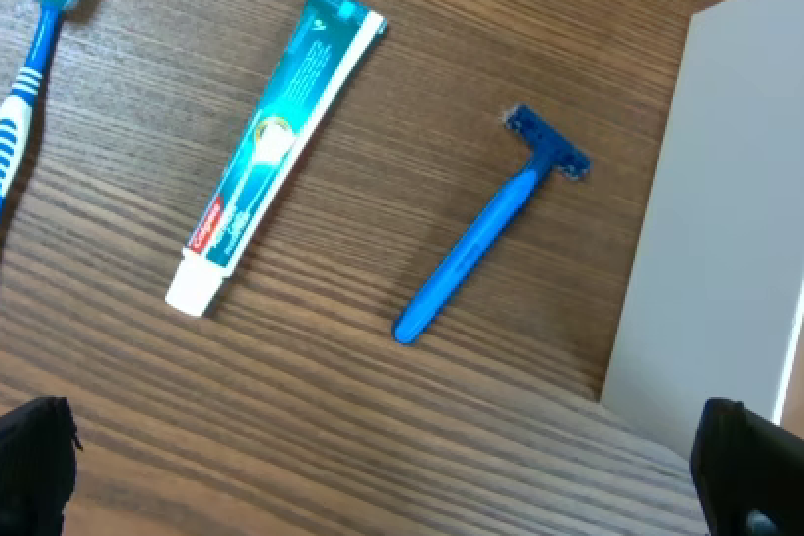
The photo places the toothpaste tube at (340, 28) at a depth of 26.3 cm.
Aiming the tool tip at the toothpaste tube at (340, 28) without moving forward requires 1.9 cm left and 2.0 cm up.
